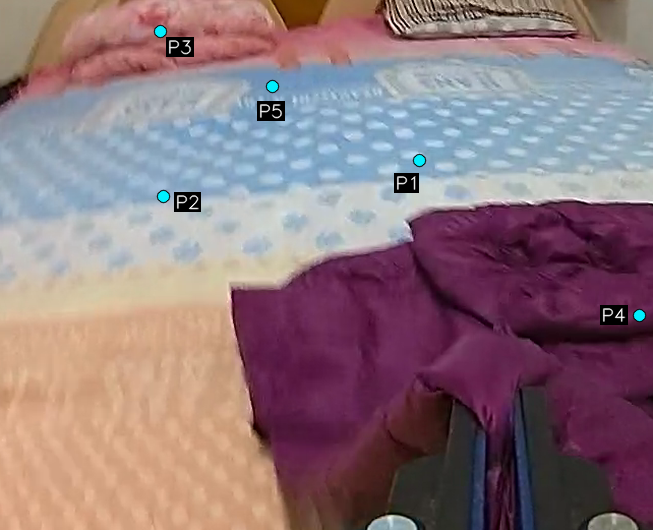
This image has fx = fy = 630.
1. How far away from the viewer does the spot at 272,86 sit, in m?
1.20
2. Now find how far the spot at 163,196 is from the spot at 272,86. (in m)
0.54
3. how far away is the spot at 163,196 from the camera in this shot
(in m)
0.74
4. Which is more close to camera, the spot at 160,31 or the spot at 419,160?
spot at 419,160
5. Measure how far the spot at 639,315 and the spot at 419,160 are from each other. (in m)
0.45
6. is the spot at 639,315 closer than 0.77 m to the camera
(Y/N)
Y
